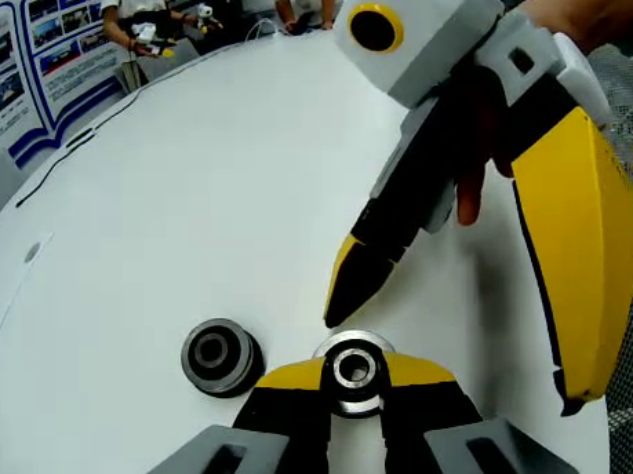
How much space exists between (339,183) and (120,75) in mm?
2516

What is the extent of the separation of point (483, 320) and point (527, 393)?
0.169 feet

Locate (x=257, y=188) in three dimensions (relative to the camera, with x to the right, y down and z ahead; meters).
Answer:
(-0.055, -0.044, 0.261)

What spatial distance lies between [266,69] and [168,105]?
0.25 meters

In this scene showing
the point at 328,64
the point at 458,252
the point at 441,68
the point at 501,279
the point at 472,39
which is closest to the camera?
the point at 472,39

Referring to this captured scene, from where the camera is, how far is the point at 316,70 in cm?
53.2

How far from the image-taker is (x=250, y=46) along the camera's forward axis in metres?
1.06

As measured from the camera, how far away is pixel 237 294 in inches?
7.20

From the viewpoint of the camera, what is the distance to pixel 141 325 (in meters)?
0.17

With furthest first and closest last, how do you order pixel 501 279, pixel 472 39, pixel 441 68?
pixel 501 279 → pixel 441 68 → pixel 472 39

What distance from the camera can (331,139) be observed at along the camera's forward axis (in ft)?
1.00

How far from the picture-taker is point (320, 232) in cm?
21.1

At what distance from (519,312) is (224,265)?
196 mm

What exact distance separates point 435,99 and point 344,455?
180 mm

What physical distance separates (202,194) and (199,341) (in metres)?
0.17

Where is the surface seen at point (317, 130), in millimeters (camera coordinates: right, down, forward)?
(0, -125, 327)

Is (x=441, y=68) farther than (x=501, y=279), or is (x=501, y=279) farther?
(x=501, y=279)

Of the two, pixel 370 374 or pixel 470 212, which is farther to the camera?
pixel 470 212

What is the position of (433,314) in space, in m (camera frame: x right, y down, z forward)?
(0.065, 0.045, 0.151)

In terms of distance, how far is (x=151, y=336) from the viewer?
0.549 feet

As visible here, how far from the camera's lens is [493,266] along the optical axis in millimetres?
163

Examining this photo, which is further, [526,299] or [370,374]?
[526,299]

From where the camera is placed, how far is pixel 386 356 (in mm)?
108
